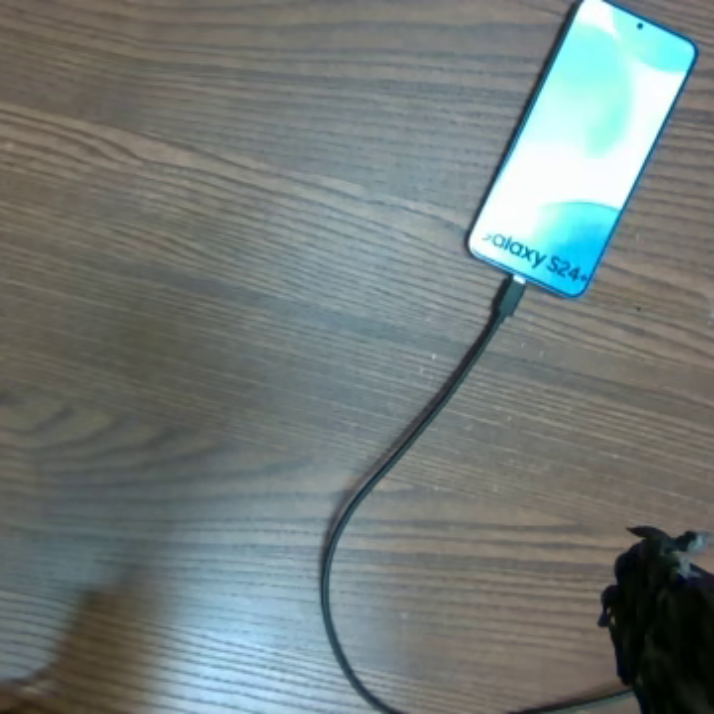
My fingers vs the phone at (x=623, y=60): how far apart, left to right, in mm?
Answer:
201 mm right.
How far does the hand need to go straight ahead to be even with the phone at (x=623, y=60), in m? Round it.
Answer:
0.32 m.
